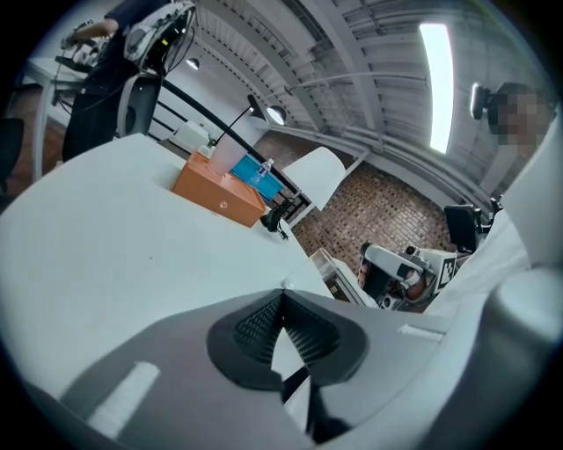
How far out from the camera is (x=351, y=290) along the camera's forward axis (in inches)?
42.63

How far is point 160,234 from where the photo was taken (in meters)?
0.162

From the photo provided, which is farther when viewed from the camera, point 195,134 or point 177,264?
point 195,134

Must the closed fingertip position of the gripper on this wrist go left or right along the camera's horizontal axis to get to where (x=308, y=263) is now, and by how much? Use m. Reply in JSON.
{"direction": "right", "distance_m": 0.052}

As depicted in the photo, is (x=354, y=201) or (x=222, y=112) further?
(x=222, y=112)

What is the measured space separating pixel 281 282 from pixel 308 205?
248.3 centimetres

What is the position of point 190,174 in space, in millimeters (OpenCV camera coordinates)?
(-191, -106, 238)

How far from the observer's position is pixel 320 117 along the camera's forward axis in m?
3.050

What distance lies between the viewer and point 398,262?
146 millimetres

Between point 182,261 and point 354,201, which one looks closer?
point 182,261

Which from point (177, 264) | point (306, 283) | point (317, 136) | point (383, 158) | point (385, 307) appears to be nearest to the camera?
point (177, 264)

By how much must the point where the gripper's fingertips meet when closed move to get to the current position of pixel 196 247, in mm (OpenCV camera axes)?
(-154, -13, 95)

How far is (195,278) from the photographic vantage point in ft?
0.540

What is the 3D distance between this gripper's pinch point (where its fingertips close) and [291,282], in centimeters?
19.7

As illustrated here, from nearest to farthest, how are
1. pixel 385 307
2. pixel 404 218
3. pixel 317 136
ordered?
1. pixel 385 307
2. pixel 404 218
3. pixel 317 136

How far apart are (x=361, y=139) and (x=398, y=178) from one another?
106.9cm

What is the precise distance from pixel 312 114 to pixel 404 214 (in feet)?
10.802

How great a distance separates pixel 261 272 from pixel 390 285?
0.262m

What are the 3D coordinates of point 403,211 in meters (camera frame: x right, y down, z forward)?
(1.877, -0.200, 1.608)

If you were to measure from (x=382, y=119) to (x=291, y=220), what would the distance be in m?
2.578

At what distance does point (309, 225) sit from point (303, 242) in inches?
13.76

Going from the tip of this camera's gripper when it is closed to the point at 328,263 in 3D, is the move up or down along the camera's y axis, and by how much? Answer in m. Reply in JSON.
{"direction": "down", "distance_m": 0.027}

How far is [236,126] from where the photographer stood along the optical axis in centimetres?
427.9

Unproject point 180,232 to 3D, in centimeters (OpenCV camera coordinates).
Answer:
(-17.4, 1.4, 19.8)

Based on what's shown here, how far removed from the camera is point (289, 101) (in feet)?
11.031

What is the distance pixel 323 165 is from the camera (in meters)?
0.402

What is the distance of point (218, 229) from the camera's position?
286 millimetres
